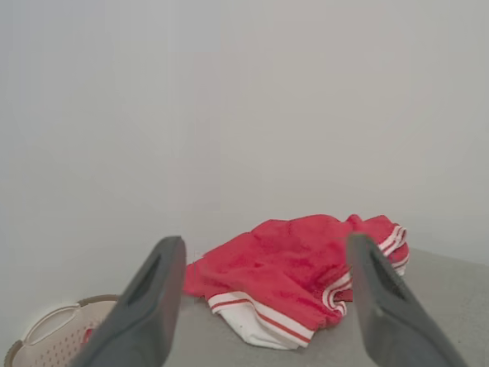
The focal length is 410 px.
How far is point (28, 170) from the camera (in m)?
0.659
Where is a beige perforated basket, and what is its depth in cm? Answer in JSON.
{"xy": [40, 355], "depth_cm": 70.0}
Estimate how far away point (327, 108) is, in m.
0.740
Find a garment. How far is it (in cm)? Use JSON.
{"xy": [271, 280], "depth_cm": 38.6}
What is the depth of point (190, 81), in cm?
86.7
